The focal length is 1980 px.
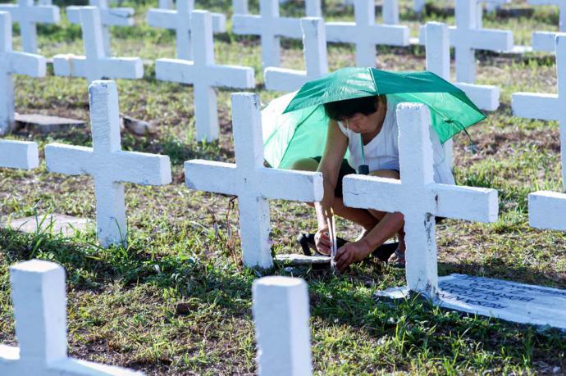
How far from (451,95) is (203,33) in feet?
15.2

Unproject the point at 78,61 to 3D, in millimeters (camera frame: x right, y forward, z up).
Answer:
(-1484, 14328, 916)

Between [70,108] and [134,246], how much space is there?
6868mm

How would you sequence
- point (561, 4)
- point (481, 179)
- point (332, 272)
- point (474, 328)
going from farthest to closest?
point (561, 4)
point (481, 179)
point (332, 272)
point (474, 328)

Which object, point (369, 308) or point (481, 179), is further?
point (481, 179)

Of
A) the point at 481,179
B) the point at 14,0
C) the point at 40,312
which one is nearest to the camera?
the point at 40,312

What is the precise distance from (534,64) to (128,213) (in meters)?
7.53

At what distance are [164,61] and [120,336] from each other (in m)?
6.61

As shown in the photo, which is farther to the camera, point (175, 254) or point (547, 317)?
point (175, 254)

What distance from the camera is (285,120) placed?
9.00 meters

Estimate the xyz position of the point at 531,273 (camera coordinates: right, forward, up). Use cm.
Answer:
(105, 833, -36)

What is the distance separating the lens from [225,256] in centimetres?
876

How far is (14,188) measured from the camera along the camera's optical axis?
11.4 m

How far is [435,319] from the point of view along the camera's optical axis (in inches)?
279

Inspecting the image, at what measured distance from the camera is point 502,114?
1420 centimetres

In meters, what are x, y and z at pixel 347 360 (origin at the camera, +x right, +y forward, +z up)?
(0.22, 6.66, -0.58)

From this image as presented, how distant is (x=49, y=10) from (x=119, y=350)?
1105 centimetres

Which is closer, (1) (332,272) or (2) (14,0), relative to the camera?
(1) (332,272)

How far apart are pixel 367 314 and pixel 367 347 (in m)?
0.46

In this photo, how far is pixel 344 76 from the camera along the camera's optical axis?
26.2ft

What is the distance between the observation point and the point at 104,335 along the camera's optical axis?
7.25m

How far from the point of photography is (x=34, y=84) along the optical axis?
56.2ft

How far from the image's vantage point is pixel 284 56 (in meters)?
19.2
